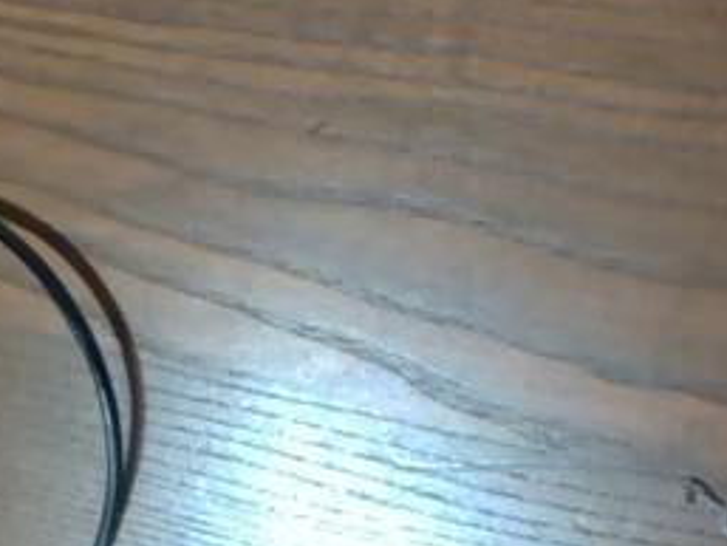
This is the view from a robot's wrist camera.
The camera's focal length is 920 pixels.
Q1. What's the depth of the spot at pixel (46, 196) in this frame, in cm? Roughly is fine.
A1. About 25cm.

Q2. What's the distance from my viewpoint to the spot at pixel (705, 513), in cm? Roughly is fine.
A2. 23cm or so.

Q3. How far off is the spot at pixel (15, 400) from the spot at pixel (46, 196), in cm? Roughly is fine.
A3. About 7cm apart.

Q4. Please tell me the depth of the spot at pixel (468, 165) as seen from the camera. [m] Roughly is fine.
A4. 0.22m, roughly.

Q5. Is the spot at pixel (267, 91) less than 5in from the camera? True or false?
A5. False.

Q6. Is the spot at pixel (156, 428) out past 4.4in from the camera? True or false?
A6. True.

